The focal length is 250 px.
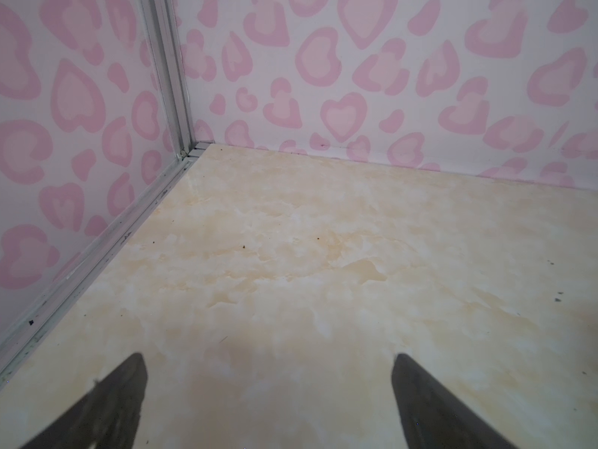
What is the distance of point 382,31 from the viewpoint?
14.14 inches

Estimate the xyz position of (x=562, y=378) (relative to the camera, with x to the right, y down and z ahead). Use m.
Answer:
(0.196, 0.108, 0.217)

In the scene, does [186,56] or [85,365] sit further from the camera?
[186,56]

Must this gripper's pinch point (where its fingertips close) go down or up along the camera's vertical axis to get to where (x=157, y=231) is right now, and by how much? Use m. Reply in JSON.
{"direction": "up", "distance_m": 0.043}

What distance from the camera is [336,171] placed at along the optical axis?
1.342 ft

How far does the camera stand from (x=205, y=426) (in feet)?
0.528

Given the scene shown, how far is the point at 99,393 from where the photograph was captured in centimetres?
6.6

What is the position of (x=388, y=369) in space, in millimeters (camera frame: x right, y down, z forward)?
(67, 104, 204)

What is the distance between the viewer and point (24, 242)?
0.749 feet

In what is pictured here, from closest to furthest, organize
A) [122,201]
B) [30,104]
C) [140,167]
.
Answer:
1. [30,104]
2. [122,201]
3. [140,167]

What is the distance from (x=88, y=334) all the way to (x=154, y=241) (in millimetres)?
104

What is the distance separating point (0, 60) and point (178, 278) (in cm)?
24.2

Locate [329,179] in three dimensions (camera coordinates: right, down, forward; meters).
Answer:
(0.043, -0.064, 0.389)

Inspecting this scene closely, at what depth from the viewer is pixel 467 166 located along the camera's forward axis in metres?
0.458

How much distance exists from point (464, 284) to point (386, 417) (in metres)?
0.152

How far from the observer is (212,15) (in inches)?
14.33

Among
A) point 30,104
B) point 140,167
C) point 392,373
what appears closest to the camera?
point 392,373

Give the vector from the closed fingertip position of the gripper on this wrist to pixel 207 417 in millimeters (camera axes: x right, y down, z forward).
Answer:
(-50, 72, 71)

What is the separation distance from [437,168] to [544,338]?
0.290 meters

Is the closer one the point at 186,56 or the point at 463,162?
the point at 186,56

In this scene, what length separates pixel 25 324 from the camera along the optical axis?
22.1 cm

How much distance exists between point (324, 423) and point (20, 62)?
390 mm

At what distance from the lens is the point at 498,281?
27.9 cm

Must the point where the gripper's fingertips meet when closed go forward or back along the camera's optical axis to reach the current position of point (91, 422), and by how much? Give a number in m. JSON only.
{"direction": "back", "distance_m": 0.034}

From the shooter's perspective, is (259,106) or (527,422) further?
(259,106)

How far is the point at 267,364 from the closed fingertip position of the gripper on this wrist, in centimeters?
11.3

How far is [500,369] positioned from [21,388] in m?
0.359
